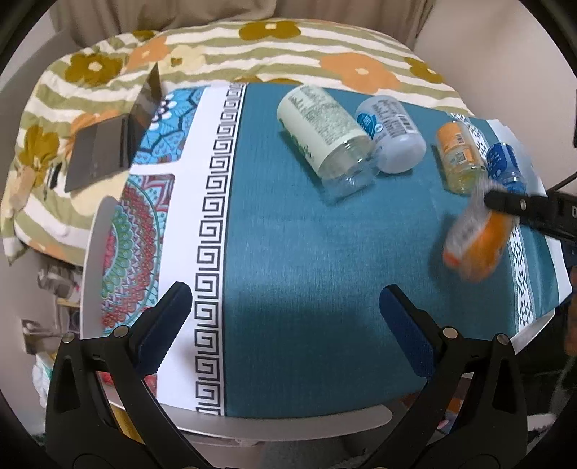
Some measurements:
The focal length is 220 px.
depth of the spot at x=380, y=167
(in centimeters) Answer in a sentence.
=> The z-distance from the camera to the spot at x=380, y=167 is 21.6 cm.
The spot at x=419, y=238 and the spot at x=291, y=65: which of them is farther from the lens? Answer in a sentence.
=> Of the two, the spot at x=419, y=238 and the spot at x=291, y=65, the farther is the spot at x=291, y=65.
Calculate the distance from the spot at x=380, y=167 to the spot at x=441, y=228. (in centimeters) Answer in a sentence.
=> distance from the spot at x=380, y=167 to the spot at x=441, y=228 is roughly 10.2 cm
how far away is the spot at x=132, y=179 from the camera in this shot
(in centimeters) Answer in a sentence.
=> Measured from the camera, the spot at x=132, y=179 is 20.7 cm away.
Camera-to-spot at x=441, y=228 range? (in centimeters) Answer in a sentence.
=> Seen from the camera, the spot at x=441, y=228 lies at a depth of 21.2 cm.
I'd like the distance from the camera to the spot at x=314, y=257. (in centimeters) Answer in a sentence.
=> The spot at x=314, y=257 lies at roughly 19.4 cm from the camera.
